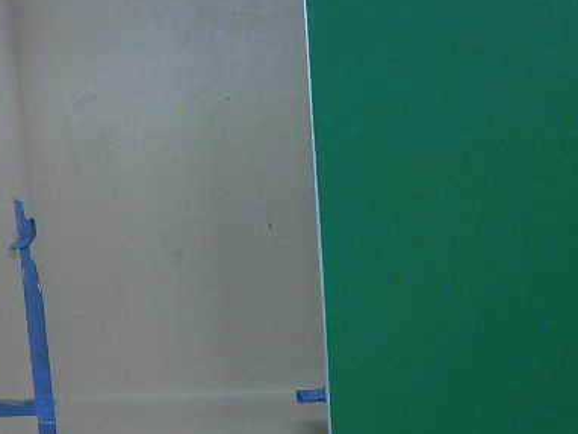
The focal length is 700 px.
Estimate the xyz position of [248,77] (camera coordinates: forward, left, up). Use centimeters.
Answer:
(35.8, 2.0, 7.0)

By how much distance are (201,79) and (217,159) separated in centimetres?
4.1

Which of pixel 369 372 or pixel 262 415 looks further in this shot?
pixel 262 415

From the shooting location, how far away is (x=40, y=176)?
0.374 metres

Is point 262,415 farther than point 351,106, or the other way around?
point 262,415

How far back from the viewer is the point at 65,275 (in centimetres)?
37.6

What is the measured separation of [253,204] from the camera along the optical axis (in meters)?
0.362

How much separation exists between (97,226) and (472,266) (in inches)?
7.81

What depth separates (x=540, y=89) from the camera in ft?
0.894

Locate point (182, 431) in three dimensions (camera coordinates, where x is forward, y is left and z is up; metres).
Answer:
(0.375, 0.058, -0.116)

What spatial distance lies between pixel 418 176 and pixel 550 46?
0.233 feet

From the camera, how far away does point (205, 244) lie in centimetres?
36.6

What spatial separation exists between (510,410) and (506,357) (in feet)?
0.075

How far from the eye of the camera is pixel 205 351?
1.216ft

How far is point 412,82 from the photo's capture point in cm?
27.7

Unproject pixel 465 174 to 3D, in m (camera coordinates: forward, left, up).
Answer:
(0.278, -0.070, 0.017)

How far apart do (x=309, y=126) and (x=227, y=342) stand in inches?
4.76

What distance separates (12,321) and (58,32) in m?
0.154

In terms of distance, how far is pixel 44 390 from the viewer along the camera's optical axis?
38.2 cm

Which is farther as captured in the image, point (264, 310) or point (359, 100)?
point (264, 310)

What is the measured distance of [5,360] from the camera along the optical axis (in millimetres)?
384
